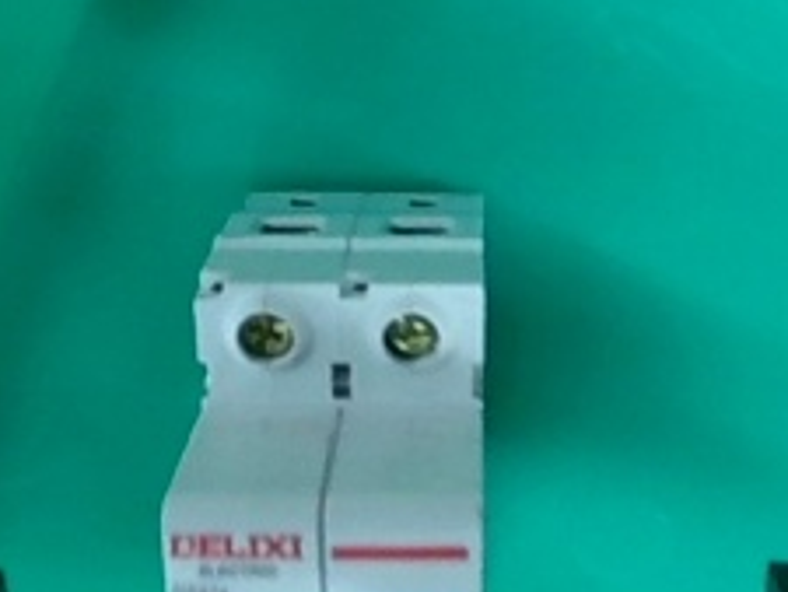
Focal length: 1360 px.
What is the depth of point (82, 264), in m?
0.208
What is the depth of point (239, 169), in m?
0.205
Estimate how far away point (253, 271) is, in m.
0.166
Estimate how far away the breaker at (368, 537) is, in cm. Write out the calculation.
True size ≈ 3.4 cm
Endpoints: (162, 537), (481, 537)
Size in the image = 481 − 162 = 319 px
Depth = focal length × true size / size in the image = 1360 × 3.4 / 319 = 14.5 cm
